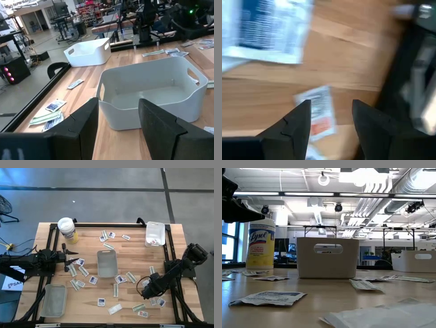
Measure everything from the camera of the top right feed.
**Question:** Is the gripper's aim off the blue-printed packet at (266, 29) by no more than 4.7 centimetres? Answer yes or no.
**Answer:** no

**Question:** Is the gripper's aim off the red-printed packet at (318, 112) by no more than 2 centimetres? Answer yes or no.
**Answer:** no

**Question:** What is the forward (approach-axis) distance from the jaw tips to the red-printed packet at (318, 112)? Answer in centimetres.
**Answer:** About 3.0 centimetres.

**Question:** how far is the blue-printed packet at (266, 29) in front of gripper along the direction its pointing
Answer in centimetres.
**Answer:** 1.1 centimetres forward.

